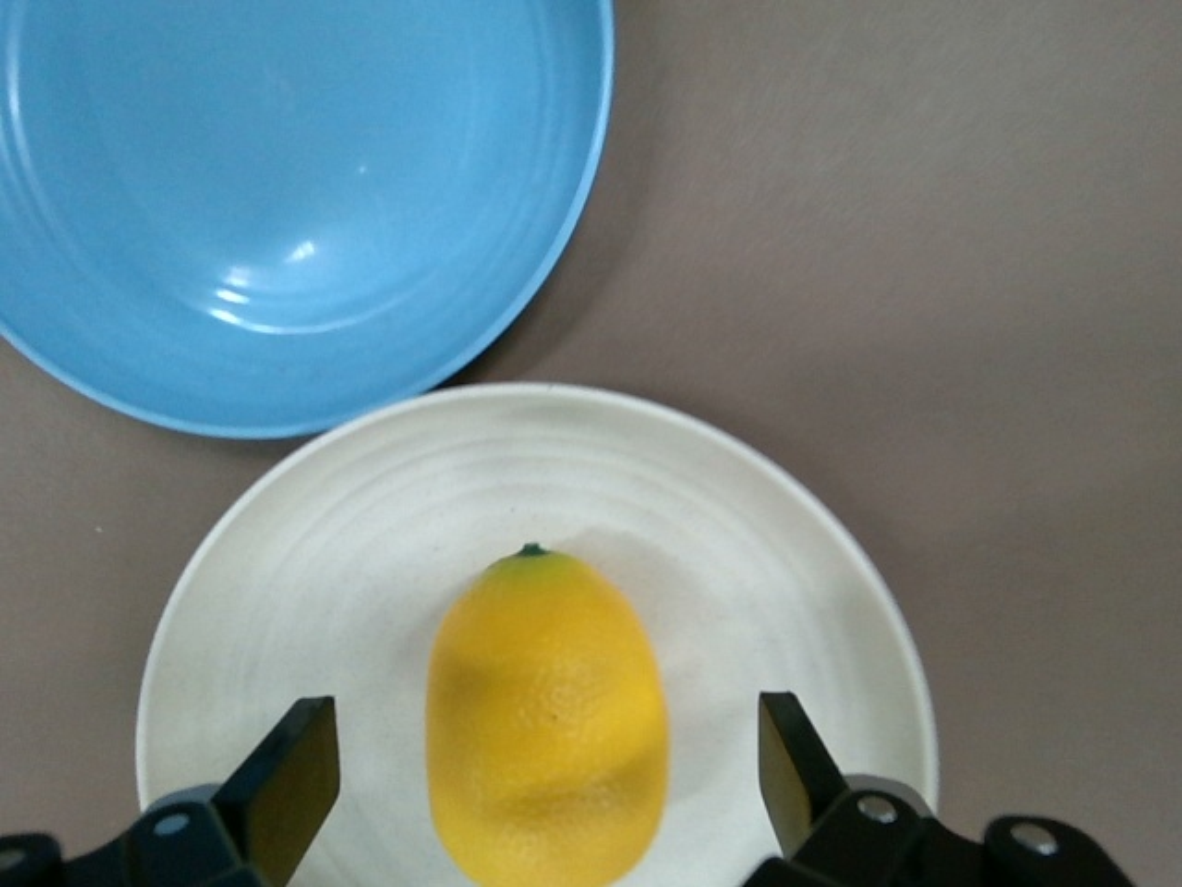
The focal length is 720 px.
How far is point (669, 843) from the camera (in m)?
0.21
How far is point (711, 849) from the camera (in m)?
0.20
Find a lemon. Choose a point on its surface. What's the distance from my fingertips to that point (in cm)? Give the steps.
Where the fingertips would meet: at (548, 706), depth ≈ 16.4 cm
Lemon: at (547, 717), depth ≈ 16.5 cm
Ahead = object depth - fingertip depth = 16.5 - 16.4 = 0.1 cm
Right of the fingertips ≈ 0.0 cm
Down from the fingertips ≈ 0.3 cm
Total distance = √(ahead² + right² + down²) = √(0.1² + 0.0² + 0.3²) = 0.3 cm
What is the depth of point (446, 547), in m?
0.21
